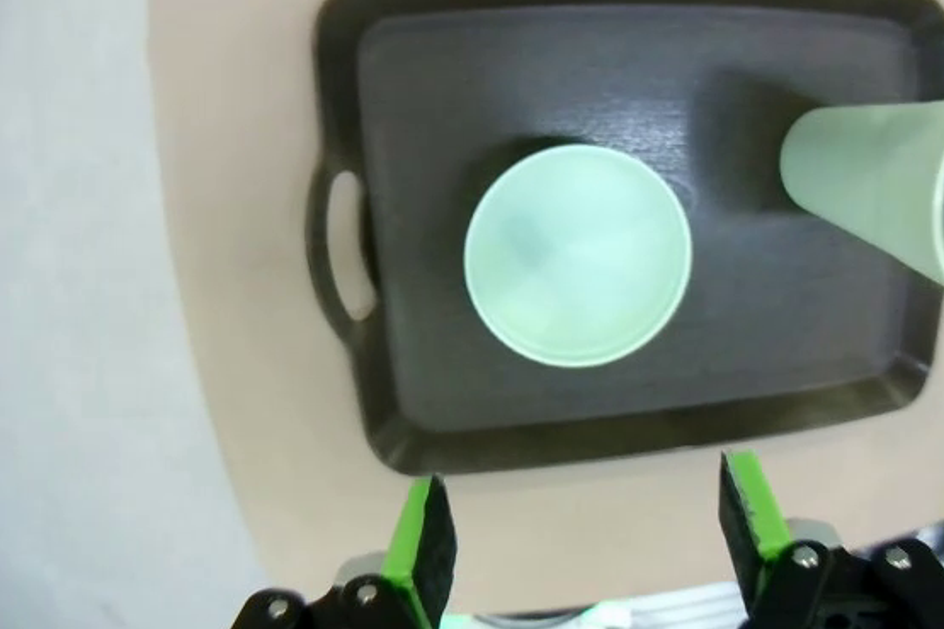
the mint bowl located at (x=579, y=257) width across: 12.6 centimeters
